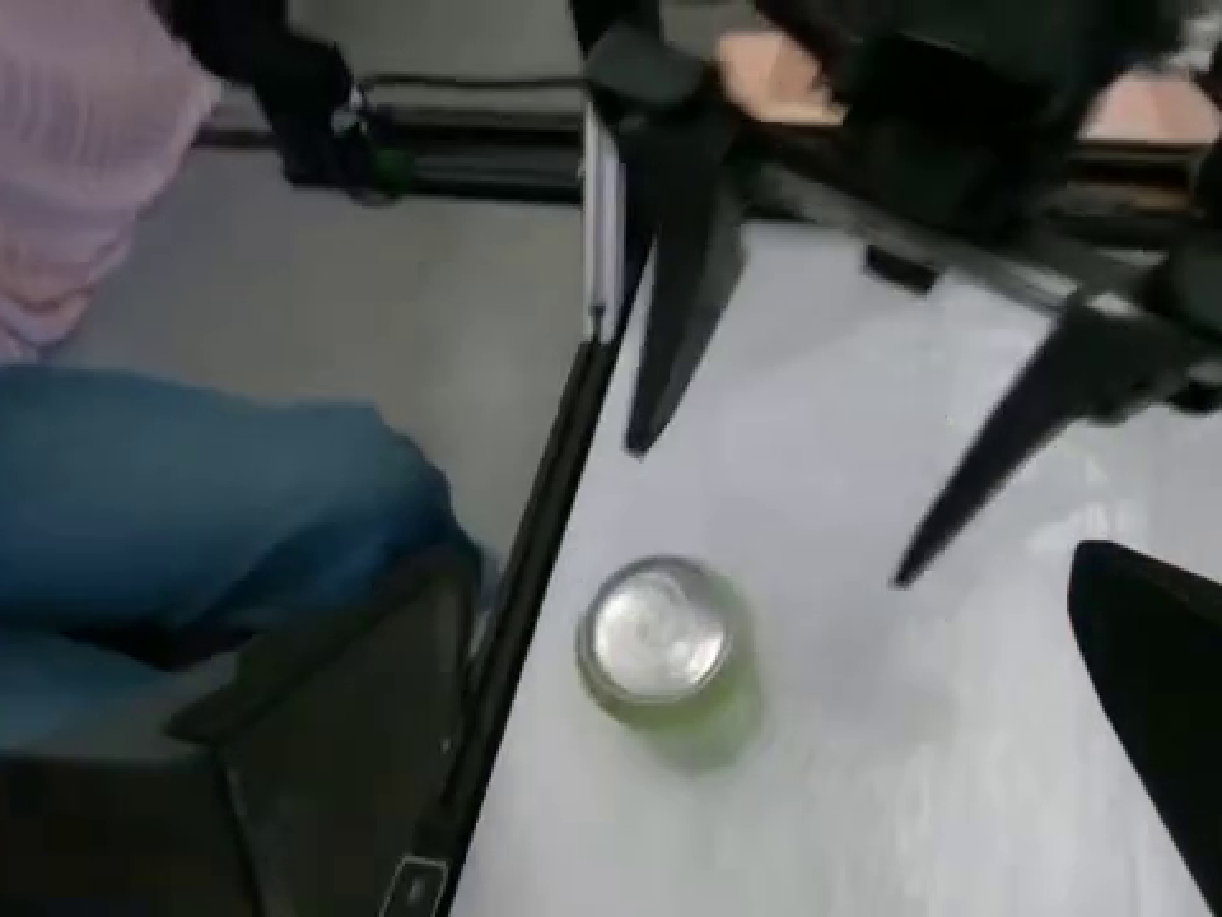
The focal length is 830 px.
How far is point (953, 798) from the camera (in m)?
0.367
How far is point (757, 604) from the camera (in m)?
0.418
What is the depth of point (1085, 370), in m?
0.186
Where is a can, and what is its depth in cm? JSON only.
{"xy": [668, 655], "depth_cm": 29.0}
